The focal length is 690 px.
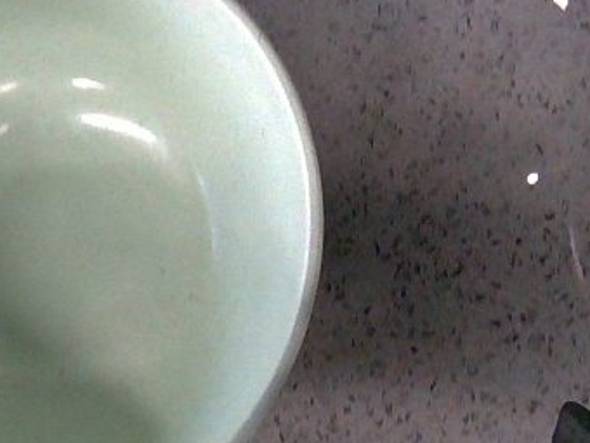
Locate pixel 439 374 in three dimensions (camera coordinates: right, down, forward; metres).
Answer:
(0.036, 0.038, 0.177)

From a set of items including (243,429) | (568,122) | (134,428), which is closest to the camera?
(243,429)

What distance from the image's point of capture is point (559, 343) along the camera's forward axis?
7.03 inches

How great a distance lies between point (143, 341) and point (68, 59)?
0.242ft

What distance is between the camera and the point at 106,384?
174 millimetres

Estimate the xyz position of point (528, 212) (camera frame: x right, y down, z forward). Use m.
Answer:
(0.058, -0.002, 0.185)

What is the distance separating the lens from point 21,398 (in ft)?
0.567

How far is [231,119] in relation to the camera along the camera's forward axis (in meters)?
0.154

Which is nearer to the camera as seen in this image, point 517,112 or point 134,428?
point 134,428

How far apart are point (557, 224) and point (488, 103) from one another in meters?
0.036

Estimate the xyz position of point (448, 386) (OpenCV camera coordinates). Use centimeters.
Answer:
(3.8, 4.1, 17.6)

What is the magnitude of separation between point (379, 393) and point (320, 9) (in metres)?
0.104

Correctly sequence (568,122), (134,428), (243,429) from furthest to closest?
(568,122), (134,428), (243,429)

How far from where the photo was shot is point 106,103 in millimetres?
177

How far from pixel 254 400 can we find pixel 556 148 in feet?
0.361

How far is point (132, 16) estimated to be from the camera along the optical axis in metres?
0.150

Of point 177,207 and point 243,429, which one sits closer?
point 243,429

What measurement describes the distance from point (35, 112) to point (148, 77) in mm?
34

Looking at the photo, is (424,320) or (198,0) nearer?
(198,0)

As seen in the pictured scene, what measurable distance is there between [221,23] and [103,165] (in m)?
0.068

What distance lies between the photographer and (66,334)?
176mm

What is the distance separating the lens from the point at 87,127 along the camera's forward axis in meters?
0.180

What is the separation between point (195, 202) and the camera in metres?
0.182
